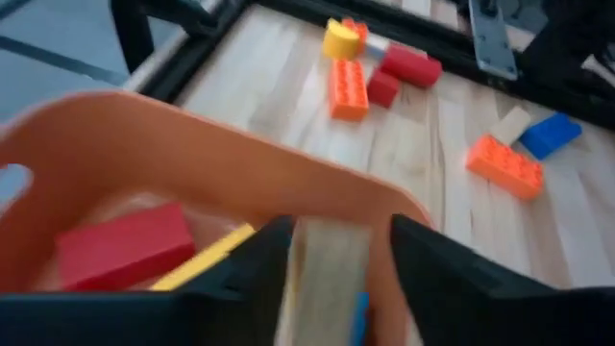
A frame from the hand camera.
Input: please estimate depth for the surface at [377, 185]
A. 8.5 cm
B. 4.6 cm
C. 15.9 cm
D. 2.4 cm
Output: C.
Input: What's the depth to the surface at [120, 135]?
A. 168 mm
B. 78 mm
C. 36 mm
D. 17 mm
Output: A.
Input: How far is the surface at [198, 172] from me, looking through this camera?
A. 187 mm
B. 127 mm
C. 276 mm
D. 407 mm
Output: A.
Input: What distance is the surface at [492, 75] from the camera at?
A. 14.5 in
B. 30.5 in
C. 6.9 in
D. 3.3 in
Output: A.
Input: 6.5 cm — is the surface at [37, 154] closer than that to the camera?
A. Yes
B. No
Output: B.
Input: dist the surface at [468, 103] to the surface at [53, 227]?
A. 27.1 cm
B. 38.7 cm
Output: B.
